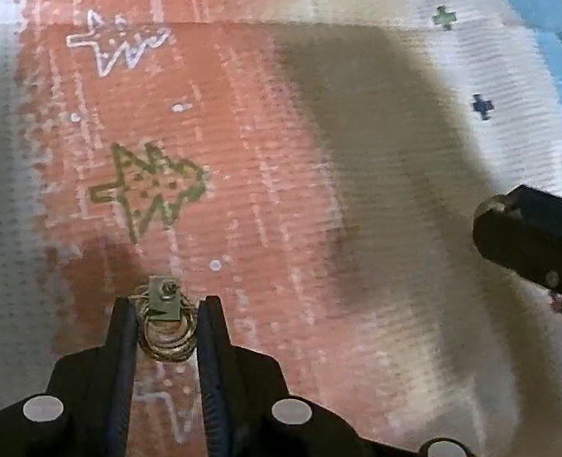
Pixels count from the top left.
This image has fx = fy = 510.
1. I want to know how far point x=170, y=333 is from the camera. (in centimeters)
It's about 12.5 centimeters away.
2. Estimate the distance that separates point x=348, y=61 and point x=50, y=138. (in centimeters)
~14.3 centimeters
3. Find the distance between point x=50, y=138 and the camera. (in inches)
I'd say 6.6 inches.
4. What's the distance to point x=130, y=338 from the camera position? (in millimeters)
102 millimeters or so.
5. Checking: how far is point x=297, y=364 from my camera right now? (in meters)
Point x=297, y=364 sits about 0.177 meters away.
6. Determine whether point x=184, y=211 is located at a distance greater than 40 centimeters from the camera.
no
